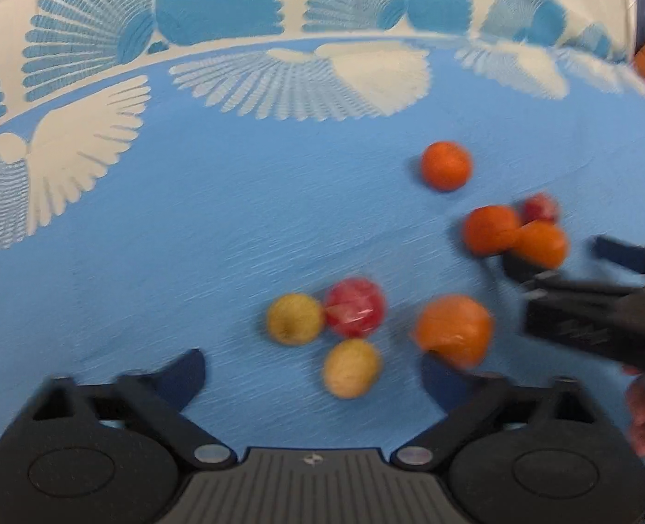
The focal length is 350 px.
Prompt: Calculate the distance from the spot at pixel (440, 348) to the spot at pixel (98, 425). (in inches)
Response: 5.5

Prompt: Calculate the distance from the spot at pixel (280, 399) to the spot at pixel (203, 292). (in inches)
Response: 2.8

Prompt: Calculate the distance from the spot at pixel (331, 70) to the spot at pixel (574, 77). (in inches)
Response: 17.8

Prompt: what's the gap in depth from the spot at pixel (203, 292) to the spot at pixel (331, 70)
(in inches)
Response: 4.8

